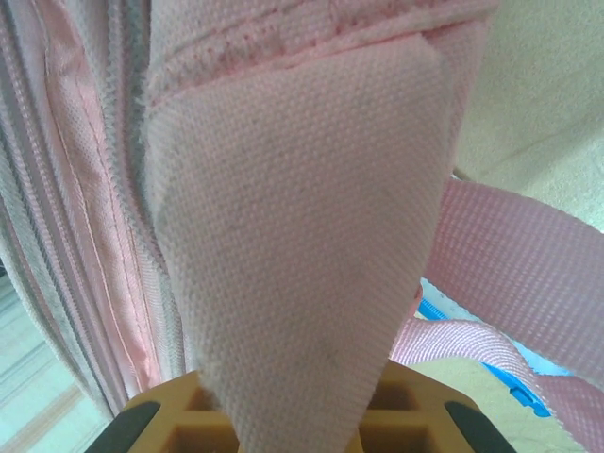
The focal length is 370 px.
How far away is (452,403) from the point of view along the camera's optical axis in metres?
0.063

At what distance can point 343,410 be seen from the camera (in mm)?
60

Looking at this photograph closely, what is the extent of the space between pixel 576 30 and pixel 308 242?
0.346ft

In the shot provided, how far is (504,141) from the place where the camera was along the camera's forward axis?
0.433 feet

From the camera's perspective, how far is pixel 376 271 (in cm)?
6.1

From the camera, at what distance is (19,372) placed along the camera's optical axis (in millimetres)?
632

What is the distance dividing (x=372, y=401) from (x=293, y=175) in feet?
0.144

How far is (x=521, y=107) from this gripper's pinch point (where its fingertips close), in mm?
108

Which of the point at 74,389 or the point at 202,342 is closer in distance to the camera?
the point at 202,342

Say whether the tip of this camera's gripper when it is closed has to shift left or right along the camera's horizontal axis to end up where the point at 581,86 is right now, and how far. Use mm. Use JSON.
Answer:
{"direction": "right", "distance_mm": 82}

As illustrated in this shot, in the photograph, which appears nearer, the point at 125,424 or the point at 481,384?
the point at 125,424

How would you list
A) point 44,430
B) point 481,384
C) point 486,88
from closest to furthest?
point 486,88
point 481,384
point 44,430

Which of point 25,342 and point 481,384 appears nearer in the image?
point 481,384

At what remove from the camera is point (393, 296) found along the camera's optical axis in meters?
0.064

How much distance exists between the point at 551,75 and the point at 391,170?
0.293ft

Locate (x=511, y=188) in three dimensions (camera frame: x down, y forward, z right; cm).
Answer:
(-1.4, 14.1, 8.0)

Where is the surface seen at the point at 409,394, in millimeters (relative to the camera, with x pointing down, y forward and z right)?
(31, 66, 19)

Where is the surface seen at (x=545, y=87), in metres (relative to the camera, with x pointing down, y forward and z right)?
(-0.044, 0.115, 0.076)

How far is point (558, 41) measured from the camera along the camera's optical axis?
0.106 metres

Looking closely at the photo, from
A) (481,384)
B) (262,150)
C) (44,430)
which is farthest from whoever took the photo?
(44,430)

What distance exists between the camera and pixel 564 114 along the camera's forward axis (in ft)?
0.381

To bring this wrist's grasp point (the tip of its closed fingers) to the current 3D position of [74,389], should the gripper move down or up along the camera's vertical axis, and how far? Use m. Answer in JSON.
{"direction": "down", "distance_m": 0.254}

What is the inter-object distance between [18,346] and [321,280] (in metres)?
0.807

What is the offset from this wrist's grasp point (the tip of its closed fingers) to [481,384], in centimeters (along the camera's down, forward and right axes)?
(6.3, 13.4, 11.0)

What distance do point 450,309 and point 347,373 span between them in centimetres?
15.6

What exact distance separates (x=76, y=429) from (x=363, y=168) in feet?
2.545

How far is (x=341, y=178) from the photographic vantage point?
2.27 inches
